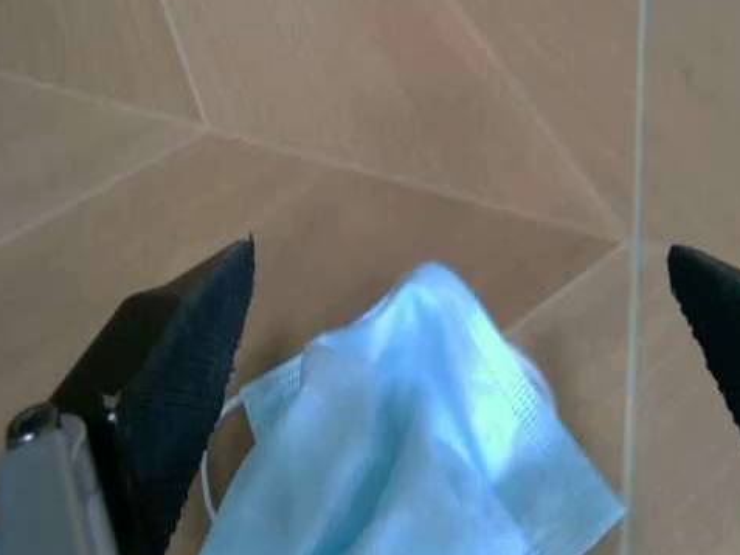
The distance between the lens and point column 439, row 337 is 6.9 in.
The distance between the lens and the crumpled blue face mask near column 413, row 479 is 6.2 in.
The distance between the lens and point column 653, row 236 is 8.1 in.
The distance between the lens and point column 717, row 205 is 8.2 in.
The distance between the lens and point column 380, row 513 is 6.1 in.
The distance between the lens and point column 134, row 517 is 3.0 in.
